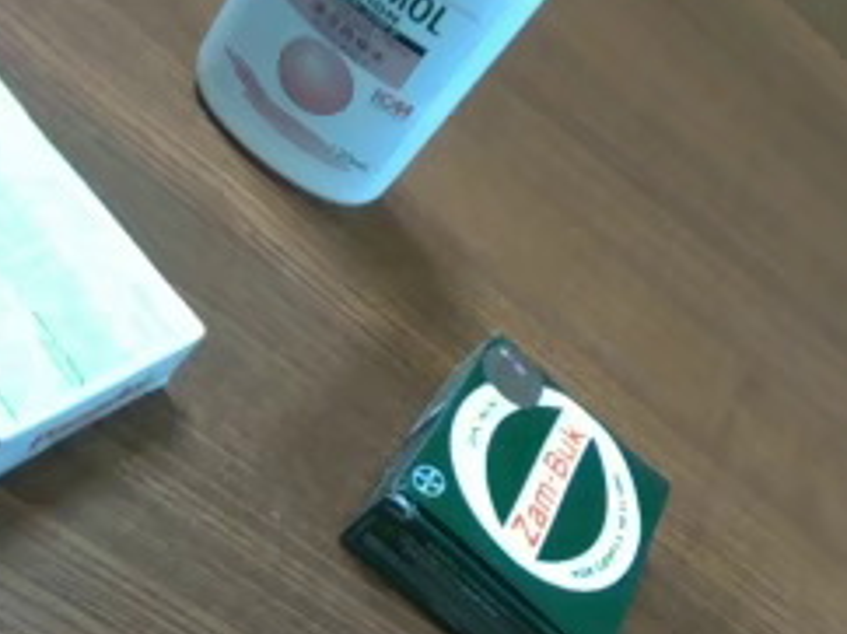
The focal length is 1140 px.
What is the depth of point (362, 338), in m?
0.294
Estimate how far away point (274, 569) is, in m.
0.242
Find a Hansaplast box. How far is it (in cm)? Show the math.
Pixel: (509, 520)
Endpoints: (413, 431), (628, 611)
Size in pixels = sqrt((628 - 413)^2 + (611 - 431)^2) = 280 px
True size ≈ 6.4 cm
Distance from the camera = focal length * true size / size in pixels = 1140 * 6.4 / 280 = 26.1 cm
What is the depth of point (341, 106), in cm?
28.6
